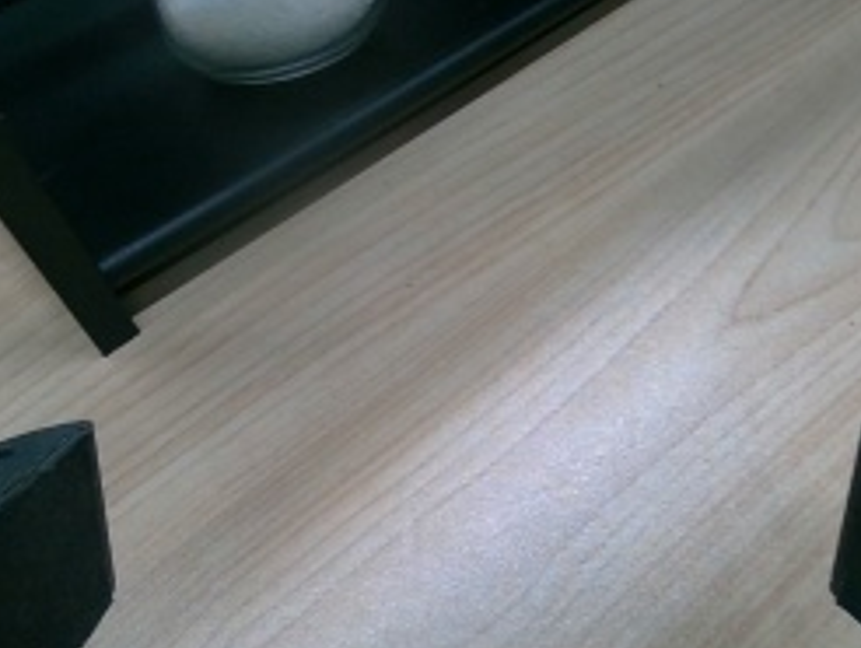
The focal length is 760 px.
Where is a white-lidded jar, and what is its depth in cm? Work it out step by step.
Pixel: (253, 33)
Opposite edges: (169, 35), (362, 35)
Size in pixels = 362 - 169 = 193 px
True size: about 5.2 cm
Depth = focal length * true size / size in pixels = 760 * 5.2 / 193 = 20.5 cm
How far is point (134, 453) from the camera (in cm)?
15.3
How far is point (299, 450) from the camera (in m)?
0.145
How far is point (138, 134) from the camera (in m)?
0.207
